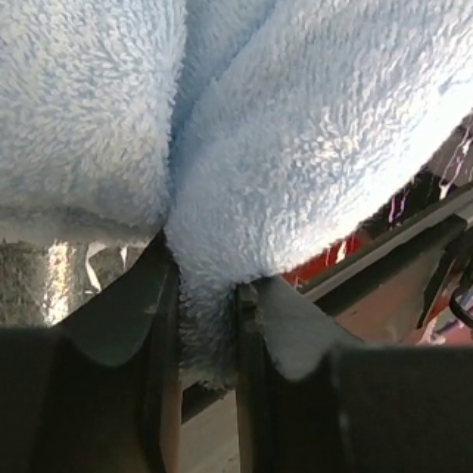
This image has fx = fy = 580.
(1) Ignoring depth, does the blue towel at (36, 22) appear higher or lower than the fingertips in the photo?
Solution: higher
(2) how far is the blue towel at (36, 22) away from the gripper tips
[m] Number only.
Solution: 0.075
